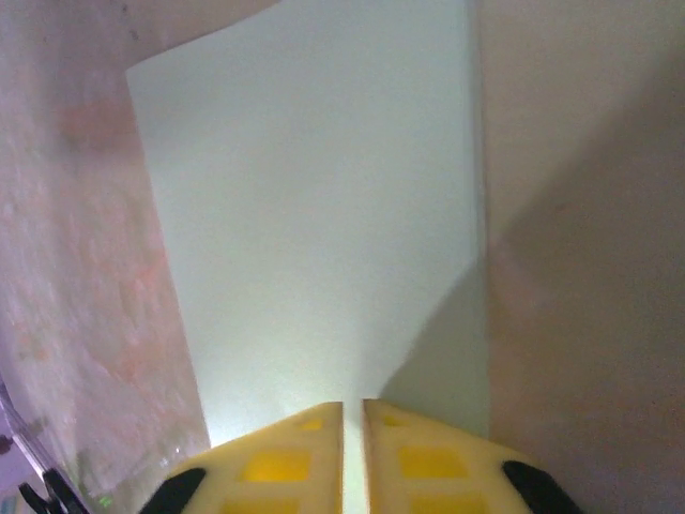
Q1. distance gripper fingertips→the paper @ [310, 203]?
A: 13 cm B: 8 cm C: 5 cm D: 22 cm
A1. C

